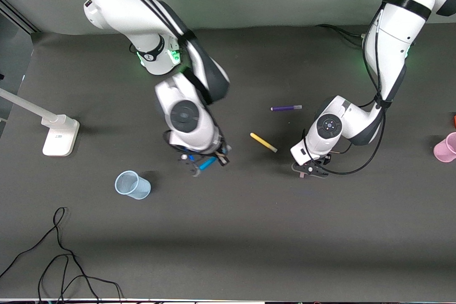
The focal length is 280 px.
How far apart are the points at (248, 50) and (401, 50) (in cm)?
78.7
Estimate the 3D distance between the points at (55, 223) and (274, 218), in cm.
83.1
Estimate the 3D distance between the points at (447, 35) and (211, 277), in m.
1.457
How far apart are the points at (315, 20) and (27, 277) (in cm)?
157.8
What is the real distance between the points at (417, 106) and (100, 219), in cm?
134.4
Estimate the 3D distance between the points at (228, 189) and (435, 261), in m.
0.771
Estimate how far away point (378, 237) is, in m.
0.979
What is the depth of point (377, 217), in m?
1.003
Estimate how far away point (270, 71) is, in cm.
123.7
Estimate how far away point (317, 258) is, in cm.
96.7
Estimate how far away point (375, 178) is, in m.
1.054
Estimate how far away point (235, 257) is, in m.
0.983
